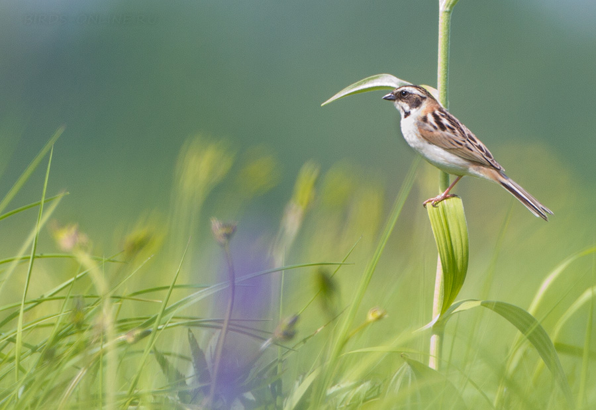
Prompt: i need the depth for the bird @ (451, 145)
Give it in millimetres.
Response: 586 mm

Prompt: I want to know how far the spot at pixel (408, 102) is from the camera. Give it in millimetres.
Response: 686 mm

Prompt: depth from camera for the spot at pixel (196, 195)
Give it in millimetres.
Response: 491 mm

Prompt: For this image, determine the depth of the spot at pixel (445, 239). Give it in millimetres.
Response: 445 mm

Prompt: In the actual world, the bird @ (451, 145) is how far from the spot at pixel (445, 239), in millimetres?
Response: 158 mm

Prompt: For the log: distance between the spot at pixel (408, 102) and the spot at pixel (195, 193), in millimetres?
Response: 263 mm

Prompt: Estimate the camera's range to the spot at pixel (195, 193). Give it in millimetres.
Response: 495 mm

